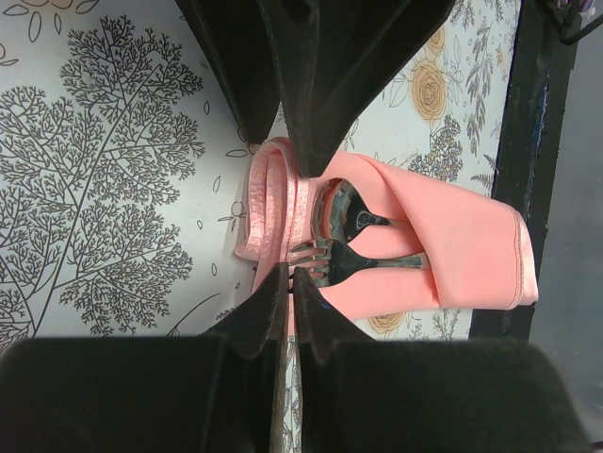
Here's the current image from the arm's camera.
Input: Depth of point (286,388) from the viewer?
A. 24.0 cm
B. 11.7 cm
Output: B.
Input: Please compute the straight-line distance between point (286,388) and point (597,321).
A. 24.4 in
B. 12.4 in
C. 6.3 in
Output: A.
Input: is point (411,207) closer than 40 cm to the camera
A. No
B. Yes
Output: B.
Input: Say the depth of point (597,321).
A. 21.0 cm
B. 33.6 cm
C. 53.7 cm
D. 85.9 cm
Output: C.
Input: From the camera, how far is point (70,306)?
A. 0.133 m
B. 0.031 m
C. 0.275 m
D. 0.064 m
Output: A.
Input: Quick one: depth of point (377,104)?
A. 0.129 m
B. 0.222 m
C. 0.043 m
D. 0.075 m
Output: B.
